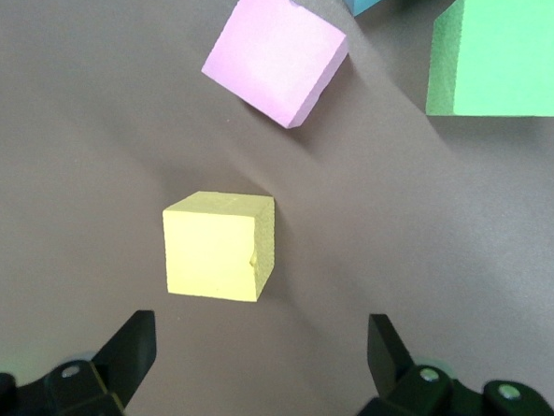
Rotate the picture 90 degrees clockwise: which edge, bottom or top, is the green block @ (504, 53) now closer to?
Bottom
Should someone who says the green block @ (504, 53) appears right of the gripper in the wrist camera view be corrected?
No
